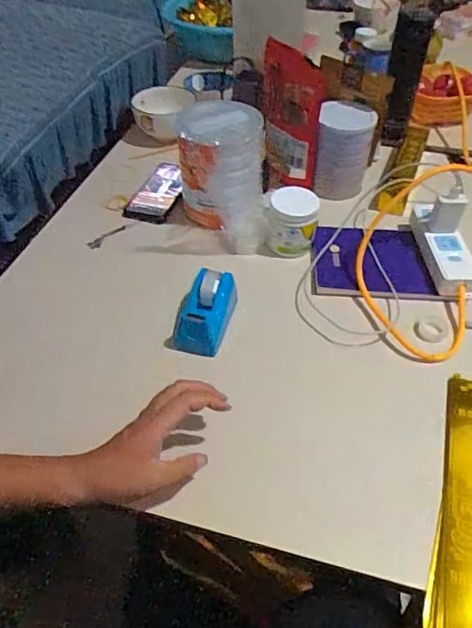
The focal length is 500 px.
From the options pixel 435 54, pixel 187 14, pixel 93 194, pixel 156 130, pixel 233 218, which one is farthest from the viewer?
pixel 187 14

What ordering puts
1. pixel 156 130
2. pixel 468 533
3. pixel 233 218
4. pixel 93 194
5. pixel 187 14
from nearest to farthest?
pixel 468 533, pixel 233 218, pixel 93 194, pixel 156 130, pixel 187 14

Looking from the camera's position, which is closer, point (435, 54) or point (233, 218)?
point (233, 218)

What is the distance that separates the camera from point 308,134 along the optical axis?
0.833 metres

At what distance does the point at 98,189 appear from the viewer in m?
0.875

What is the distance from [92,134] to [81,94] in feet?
0.439

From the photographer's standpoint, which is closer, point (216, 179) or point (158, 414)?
point (158, 414)

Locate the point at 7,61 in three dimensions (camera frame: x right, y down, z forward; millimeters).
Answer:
(-697, -771, 1512)

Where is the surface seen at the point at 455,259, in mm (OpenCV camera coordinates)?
(313, -78, 704)

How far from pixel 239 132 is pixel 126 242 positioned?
0.801 ft

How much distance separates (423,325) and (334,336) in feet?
0.402

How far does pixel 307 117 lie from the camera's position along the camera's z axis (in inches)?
32.03

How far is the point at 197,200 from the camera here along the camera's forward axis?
784mm

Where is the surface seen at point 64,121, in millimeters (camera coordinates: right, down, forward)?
(-505, -566, 1455)

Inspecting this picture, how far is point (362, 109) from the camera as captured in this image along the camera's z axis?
0.830 metres

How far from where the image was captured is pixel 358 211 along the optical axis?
0.833m

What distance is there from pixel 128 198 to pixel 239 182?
0.751 feet

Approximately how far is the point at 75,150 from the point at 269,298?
0.997m

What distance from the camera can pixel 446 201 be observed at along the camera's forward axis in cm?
71.0

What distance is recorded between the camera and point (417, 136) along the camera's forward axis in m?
0.955

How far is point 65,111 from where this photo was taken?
1455 mm

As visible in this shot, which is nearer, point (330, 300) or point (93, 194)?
point (330, 300)

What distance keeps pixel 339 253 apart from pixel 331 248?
17 millimetres
